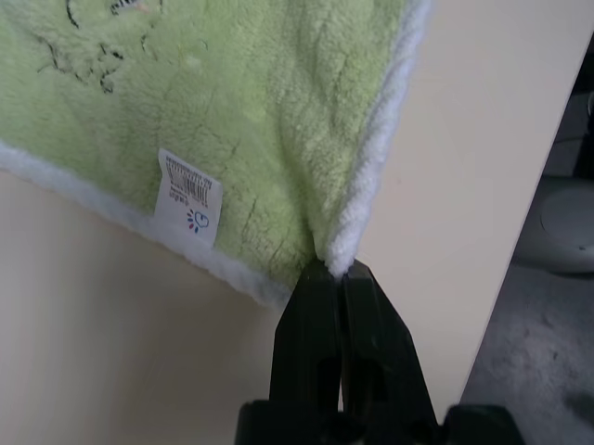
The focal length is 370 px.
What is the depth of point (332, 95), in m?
0.131
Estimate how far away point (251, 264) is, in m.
0.135
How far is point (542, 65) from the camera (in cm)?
19.8
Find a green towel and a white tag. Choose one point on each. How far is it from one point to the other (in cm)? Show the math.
Green towel: at (250, 110), depth ≈ 13.9 cm
White tag: at (188, 197), depth ≈ 13.3 cm
Difference in the image plane ≈ 4.0 cm
Depth difference = 13.9 - 13.3 = 0.6 cm
Distance = √(difference in the image plane² + depth difference²) = √(4.0² + 0.6²) = 4.0 cm
